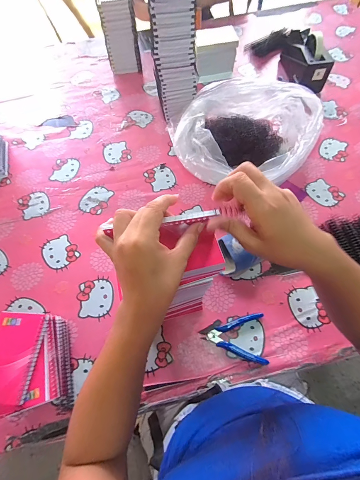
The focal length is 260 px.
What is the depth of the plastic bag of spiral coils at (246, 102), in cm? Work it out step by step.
Opposite edges: (167, 127), (323, 127)
Physical span parallel to the image plane ≈ 39.5 cm
Span in pixels = 323 − 167 = 156 px
Depth = focal length × physical span ÷ span in pixels = 260 × 39.5 ÷ 156 = 65.8 cm
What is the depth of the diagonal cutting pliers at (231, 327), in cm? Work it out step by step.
Opposite edges: (206, 333), (269, 362)
Physical span parallel to the image plane ≈ 13.0 cm
Span in pixels = √((269 − 206)² + (362 − 333)²) = 69 px
Depth = focal length × physical span ÷ span in pixels = 260 × 13.0 ÷ 69 = 49.0 cm
